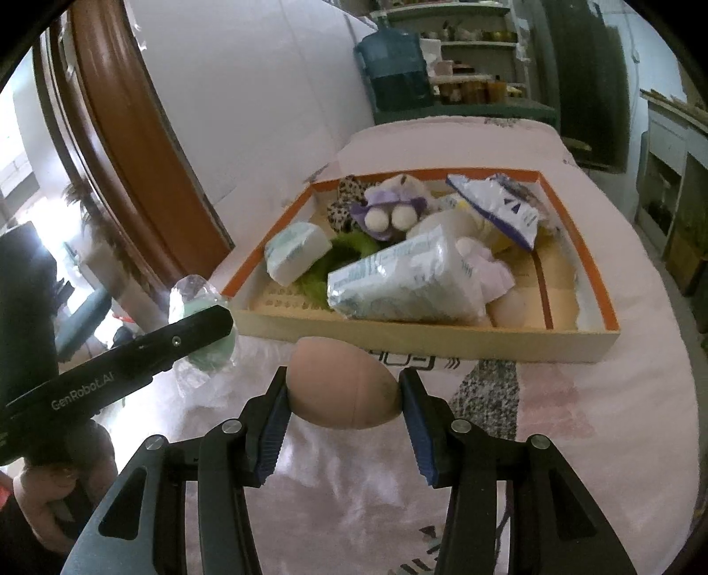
Give me the range from the camera to the point at (487, 198).
Approximately 15.8cm.
what depth is the point at (427, 159) at
About 39.9cm from the camera.
I need to know which is nearer the camera, the point at (466, 358) or the point at (304, 491).
The point at (304, 491) sits closer.
The point at (327, 174) and the point at (198, 229): which is further from the camera?
The point at (327, 174) is deeper.
I'd like the distance from the camera to the point at (305, 471).
Looks like 13.4cm.
